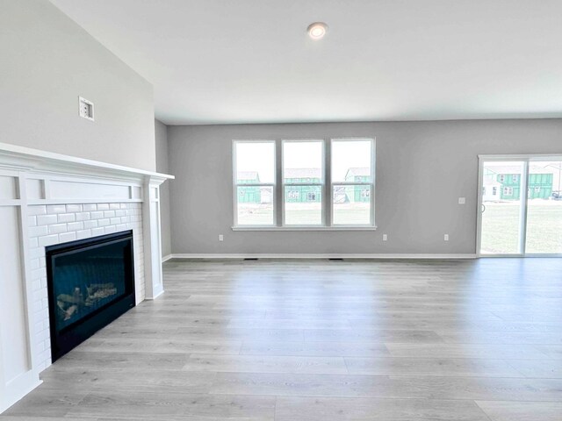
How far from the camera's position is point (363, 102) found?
3949mm

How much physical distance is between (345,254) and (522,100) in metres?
3.59

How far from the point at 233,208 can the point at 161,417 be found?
13.1ft

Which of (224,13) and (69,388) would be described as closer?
(69,388)

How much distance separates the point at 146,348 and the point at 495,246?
599 cm

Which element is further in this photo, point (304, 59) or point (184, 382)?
point (304, 59)

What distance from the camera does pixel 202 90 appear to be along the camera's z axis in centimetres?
345

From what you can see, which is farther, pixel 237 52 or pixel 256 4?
pixel 237 52

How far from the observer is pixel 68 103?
2074mm

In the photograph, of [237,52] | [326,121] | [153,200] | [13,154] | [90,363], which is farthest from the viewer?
[326,121]

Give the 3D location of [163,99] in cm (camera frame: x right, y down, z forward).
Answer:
(-165, -156, 376)

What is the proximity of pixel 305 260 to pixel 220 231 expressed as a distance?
174 centimetres

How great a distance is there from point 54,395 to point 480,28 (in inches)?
158

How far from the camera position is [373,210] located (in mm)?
5168

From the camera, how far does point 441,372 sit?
1.76 m

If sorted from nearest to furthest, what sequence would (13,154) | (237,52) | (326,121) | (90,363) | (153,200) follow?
(13,154), (90,363), (237,52), (153,200), (326,121)

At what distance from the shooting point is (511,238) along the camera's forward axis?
5.13 meters

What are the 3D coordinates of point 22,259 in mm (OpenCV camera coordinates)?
(-1542, 291, 1598)

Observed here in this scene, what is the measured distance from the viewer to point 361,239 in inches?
203

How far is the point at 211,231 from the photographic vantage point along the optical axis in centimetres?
527

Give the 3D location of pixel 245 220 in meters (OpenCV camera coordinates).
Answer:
(-0.71, 0.20, 5.32)

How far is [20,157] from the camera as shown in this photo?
1.50 meters

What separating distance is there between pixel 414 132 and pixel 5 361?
5.84 meters
